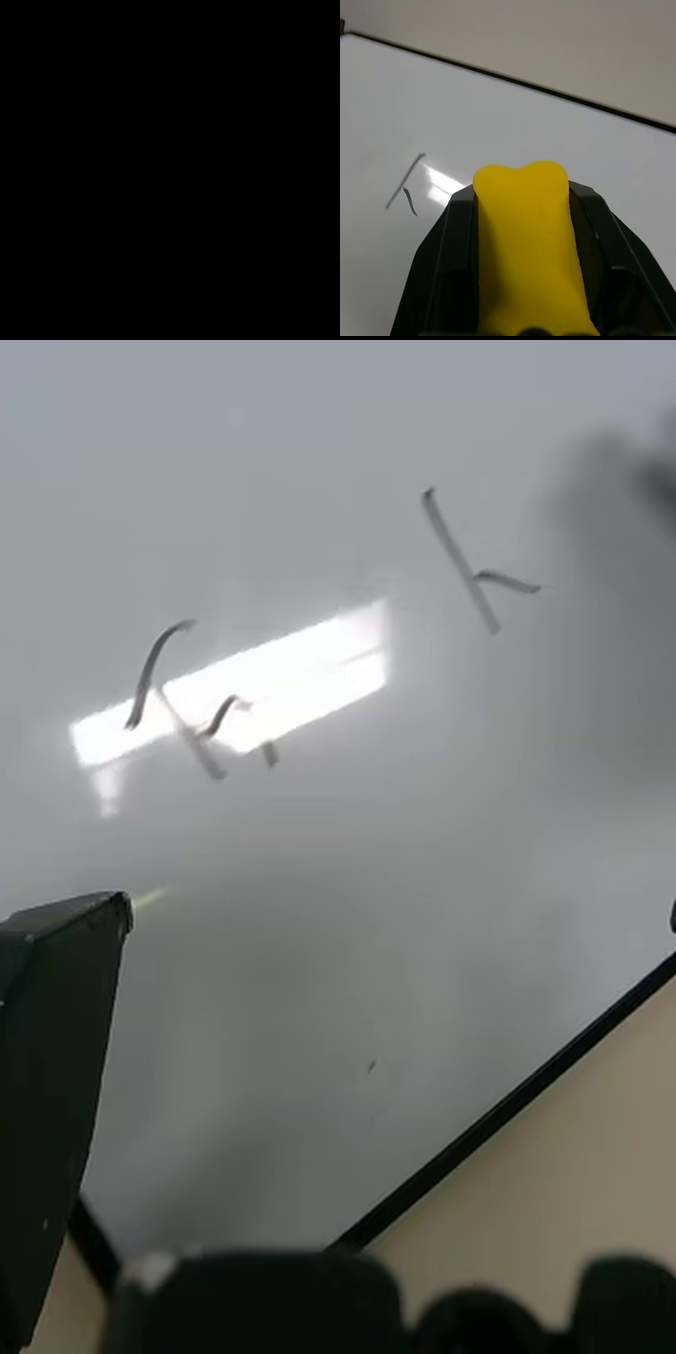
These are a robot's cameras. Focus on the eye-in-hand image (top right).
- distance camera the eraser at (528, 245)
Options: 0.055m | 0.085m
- 0.085m
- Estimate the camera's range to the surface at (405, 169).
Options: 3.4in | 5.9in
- 5.9in
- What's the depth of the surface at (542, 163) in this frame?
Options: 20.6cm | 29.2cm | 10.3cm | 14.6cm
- 10.3cm
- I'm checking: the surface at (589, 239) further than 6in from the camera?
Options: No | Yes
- No
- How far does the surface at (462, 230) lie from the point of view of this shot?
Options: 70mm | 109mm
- 70mm
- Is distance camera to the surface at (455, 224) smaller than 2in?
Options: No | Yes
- No
